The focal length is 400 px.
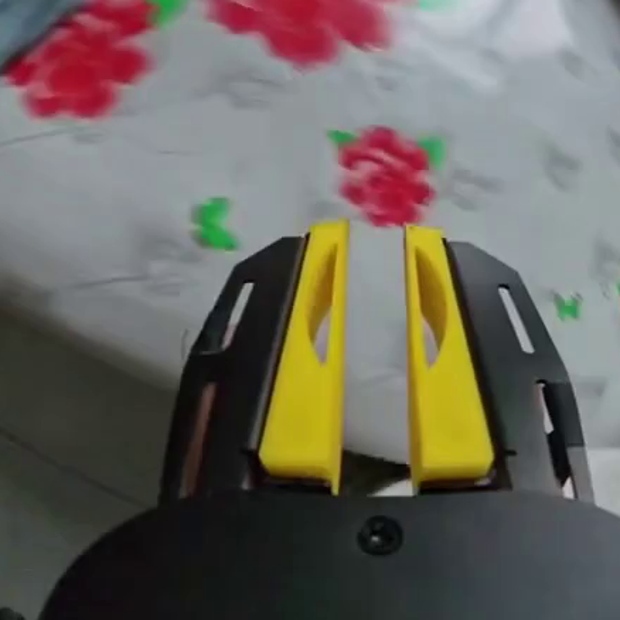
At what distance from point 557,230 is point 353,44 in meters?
0.26

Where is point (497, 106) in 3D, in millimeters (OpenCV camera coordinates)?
(171, -186, 306)

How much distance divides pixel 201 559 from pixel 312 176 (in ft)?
0.87

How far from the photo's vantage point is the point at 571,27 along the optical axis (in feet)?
1.06

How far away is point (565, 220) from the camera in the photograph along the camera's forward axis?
0.32 meters

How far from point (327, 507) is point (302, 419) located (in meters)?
0.02

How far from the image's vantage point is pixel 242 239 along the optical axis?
275mm

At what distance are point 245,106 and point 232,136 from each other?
26 millimetres

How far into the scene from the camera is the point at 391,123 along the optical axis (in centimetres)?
29.0

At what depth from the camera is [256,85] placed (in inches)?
10.74

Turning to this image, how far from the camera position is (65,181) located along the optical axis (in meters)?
0.26

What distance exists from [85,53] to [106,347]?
0.737ft

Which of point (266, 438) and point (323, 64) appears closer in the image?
point (266, 438)

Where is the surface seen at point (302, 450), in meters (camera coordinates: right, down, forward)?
(-0.002, 0.025, 0.071)

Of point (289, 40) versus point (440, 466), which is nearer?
point (440, 466)

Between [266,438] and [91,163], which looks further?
[91,163]

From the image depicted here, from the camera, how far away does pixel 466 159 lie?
30.3cm

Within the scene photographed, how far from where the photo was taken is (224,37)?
266mm

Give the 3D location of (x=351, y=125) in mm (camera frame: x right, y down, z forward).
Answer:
(29, -142, 285)

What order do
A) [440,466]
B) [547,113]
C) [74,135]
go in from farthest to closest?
[547,113] > [74,135] > [440,466]

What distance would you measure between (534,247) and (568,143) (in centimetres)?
12.8

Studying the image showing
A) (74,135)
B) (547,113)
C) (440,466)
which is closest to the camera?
(440,466)

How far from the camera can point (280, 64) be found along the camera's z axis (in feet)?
0.90
